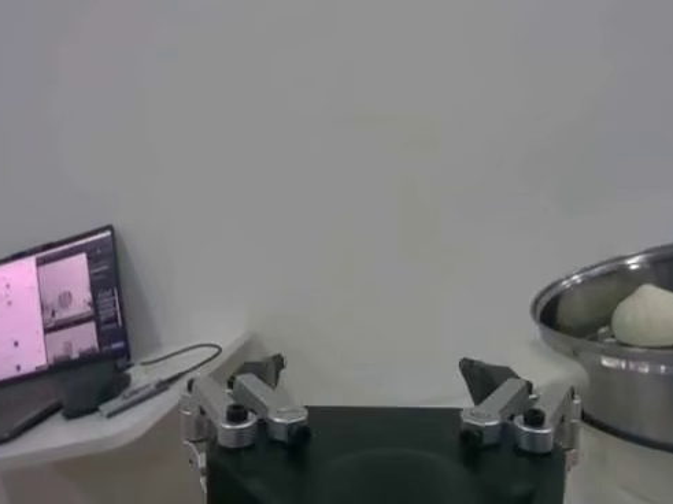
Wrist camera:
For this photo, is point 130,306 or point 587,464 closer to the camera?
point 587,464
Distance from point 587,464 to point 59,93? Report lengths in millimeters. Roughly is fine. Say it as you would aloud.
one thousand forty-five millimetres
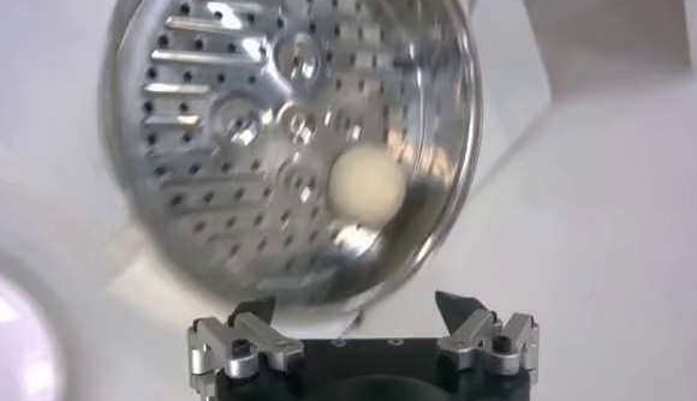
For this photo, is point 227,5 or point 31,6 closer to the camera?
point 227,5
Distance from point 31,6 to point 227,5? Report lengths in millimeters. Roughly is fine. Say it as you would aloud.
two hundred six millimetres
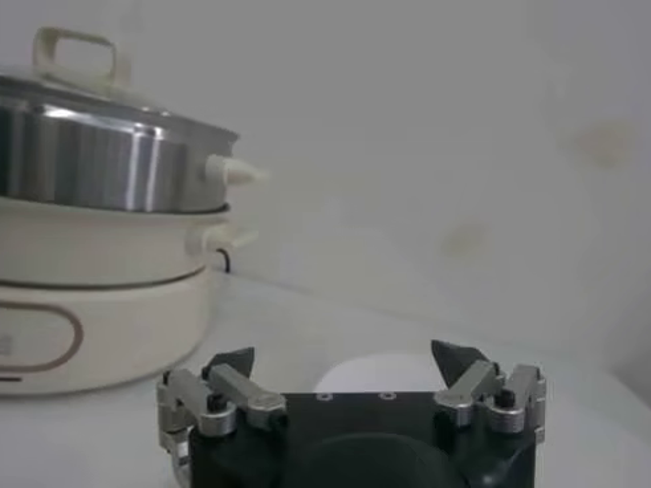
For this photo, is point 223,28 or point 293,390 closer to the camera?
point 293,390
Distance from point 309,198 to point 147,53? Report lengths in millimeters. Roughly is fine. Say it as you would aloud.
three hundred seventy-six millimetres
